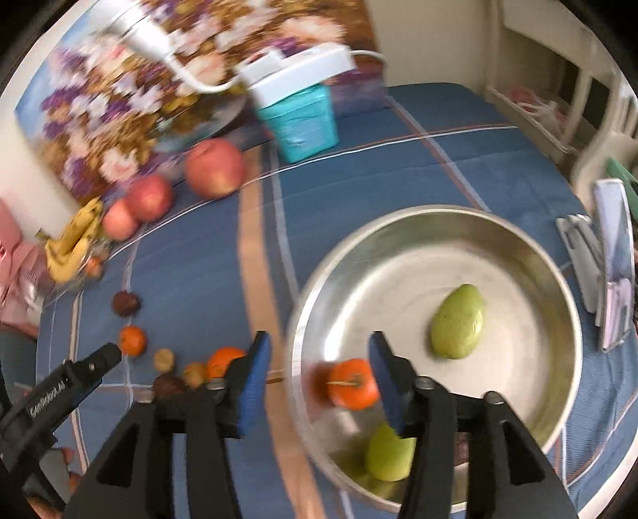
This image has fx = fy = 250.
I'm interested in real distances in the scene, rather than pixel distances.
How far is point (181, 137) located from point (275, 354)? about 32.3 cm
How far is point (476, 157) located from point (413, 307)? about 20.5 cm
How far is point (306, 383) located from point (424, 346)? about 9.0 cm
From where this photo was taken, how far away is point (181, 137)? about 27.5 cm
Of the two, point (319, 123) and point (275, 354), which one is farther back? point (319, 123)
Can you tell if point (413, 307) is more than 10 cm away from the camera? yes
